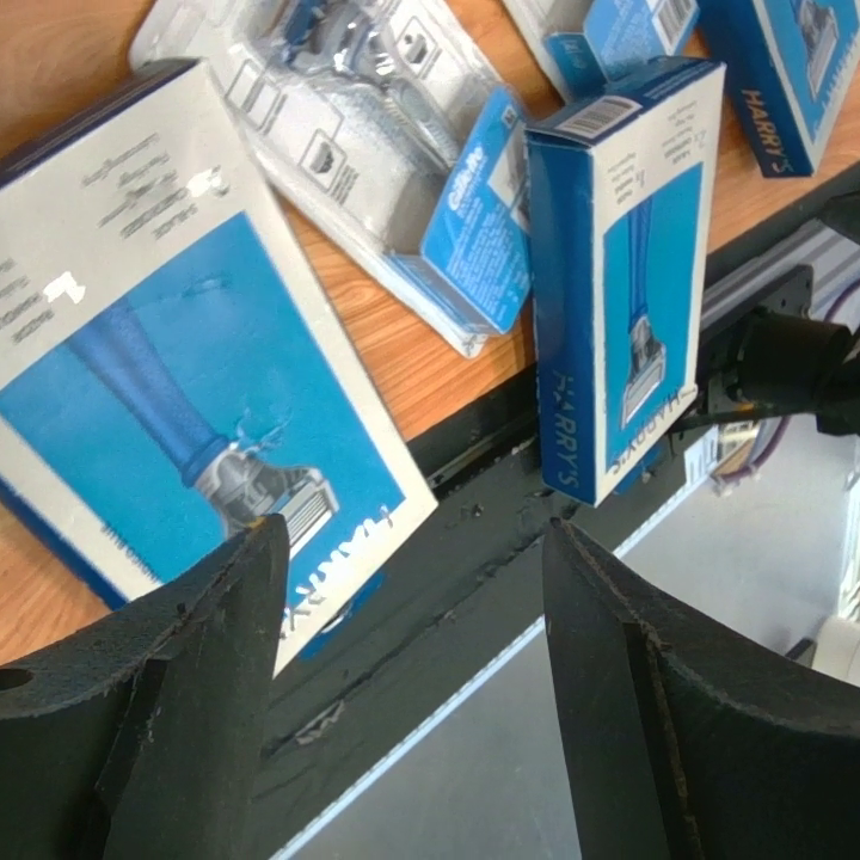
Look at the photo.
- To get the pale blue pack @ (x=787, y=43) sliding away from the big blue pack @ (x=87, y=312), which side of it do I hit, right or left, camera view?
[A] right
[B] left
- [B] left
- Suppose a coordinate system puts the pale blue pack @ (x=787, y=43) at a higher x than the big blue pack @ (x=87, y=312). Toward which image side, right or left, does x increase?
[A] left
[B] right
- [B] right
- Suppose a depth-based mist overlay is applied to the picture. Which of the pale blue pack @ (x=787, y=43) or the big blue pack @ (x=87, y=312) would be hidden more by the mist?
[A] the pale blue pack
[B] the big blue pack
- [A] the pale blue pack
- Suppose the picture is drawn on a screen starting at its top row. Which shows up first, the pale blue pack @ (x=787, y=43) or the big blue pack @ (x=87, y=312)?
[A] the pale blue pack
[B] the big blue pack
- [A] the pale blue pack
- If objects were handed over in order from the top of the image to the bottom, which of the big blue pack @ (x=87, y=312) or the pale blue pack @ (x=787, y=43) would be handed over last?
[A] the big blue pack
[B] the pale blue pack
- [A] the big blue pack
